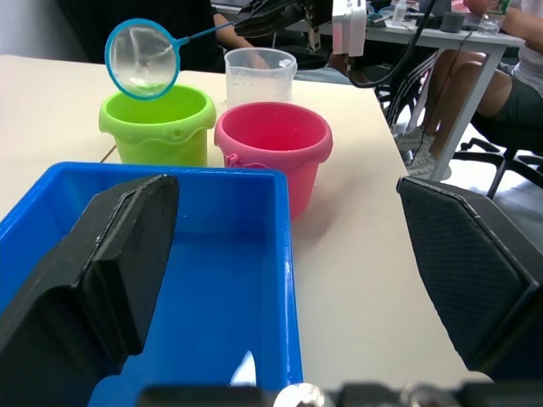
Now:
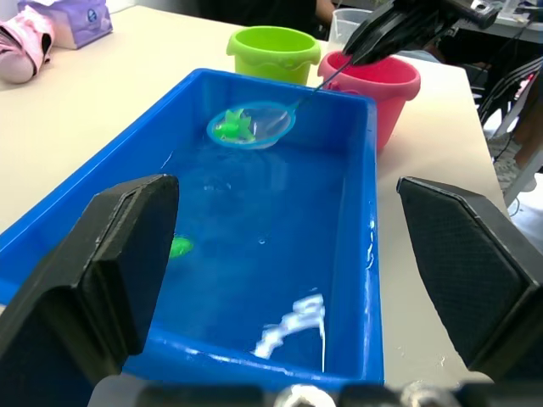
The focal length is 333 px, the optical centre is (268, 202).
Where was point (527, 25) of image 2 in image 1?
[417, 31]
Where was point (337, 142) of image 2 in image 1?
[250, 222]
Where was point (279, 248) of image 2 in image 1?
out of view
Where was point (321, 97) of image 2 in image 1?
[221, 177]
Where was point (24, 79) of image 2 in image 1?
out of view
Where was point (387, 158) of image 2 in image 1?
[312, 220]
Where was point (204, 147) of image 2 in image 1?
hidden
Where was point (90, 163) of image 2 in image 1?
out of view
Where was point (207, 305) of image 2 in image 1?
out of view
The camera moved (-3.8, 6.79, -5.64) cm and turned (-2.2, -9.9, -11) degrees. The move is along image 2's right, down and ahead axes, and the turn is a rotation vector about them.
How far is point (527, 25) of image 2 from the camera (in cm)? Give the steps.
In image 1: (417, 31)
Lens distortion: too large to triangulate
Estimated depth ≈ 98.9 cm
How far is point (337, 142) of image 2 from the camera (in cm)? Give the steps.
In image 1: (250, 222)
Lens distortion: small
Without the rotation = (250, 222) rotated by (2.2, 9.9, 11) degrees = (305, 211)
Shift in y = 211 - 142 = 69 px
Pixels from centre = 211 - 202 = 9 px
Depth = (focal length · move down - pixels from centre · move ahead) / shift = (333 · 6.79 - 9 · (-5.64)) / 69 = (2261.07 - (-50.76)) / 69 = 2311.83 / 69 = 33.5 cm
